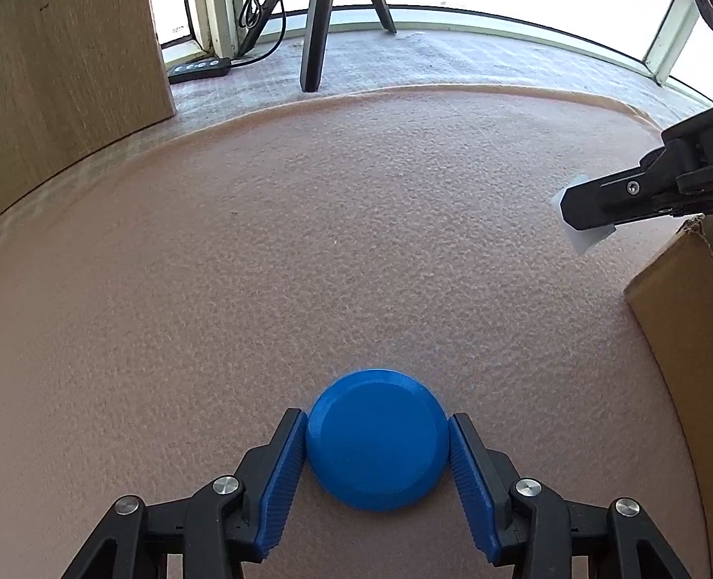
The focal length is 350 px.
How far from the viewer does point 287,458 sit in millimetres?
93

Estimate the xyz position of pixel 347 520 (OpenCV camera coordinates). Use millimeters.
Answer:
(-5, 85, 110)

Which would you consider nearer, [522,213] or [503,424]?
[503,424]

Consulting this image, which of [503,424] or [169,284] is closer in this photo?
[503,424]

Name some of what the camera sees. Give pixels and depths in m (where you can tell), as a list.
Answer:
- black tripod leg (319, 13)
- open cardboard box (671, 309): 0.112 m
- power strip (199, 67): 0.270 m
- pink fleece blanket (319, 224): 0.176 m
- wooden panel (34, 82)
- round blue disc (378, 440): 0.100 m

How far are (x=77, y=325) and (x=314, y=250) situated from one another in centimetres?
13.8

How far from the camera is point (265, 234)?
17.3 centimetres

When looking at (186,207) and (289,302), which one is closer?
(289,302)

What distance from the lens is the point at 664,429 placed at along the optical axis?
12.3cm

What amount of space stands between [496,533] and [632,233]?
0.759ft

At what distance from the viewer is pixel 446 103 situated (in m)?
0.24

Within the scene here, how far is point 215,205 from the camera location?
18.3 centimetres

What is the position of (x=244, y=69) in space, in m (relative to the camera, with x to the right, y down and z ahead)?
(-0.111, -0.217, 0.280)

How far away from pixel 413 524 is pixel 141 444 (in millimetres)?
118

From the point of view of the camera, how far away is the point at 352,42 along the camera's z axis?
314 mm

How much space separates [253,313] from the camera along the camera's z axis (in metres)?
0.15

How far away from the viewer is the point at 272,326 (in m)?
0.15
